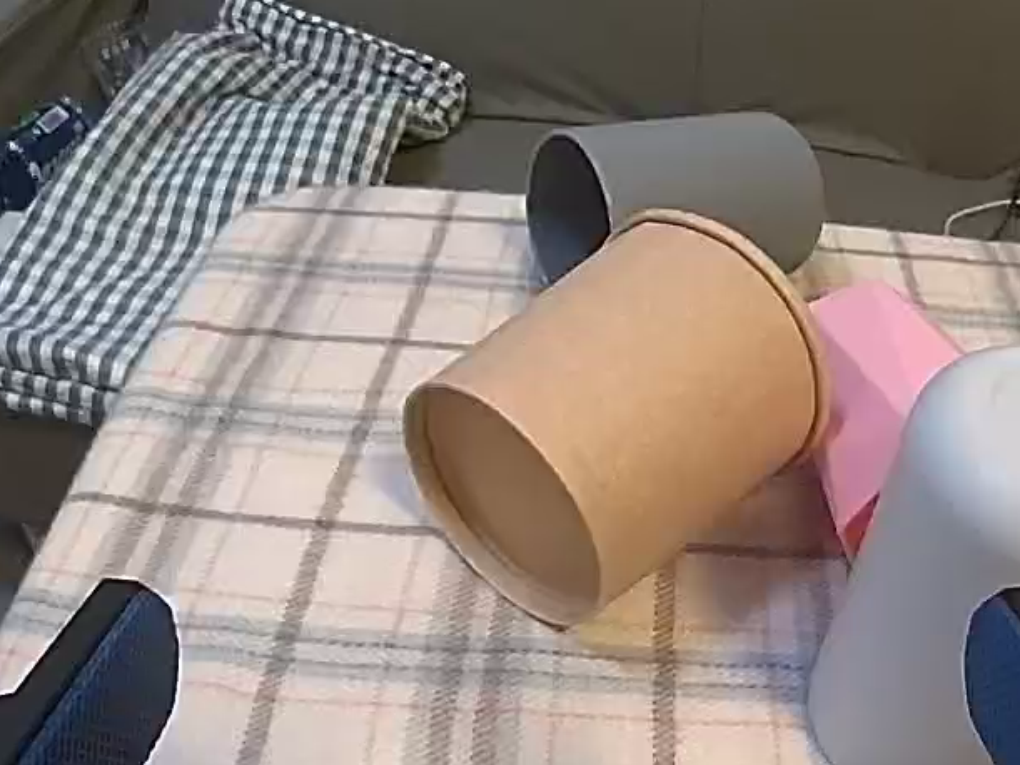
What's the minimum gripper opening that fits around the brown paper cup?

0.072 metres

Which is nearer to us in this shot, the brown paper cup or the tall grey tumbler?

the brown paper cup

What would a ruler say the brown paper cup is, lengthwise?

0.117 metres

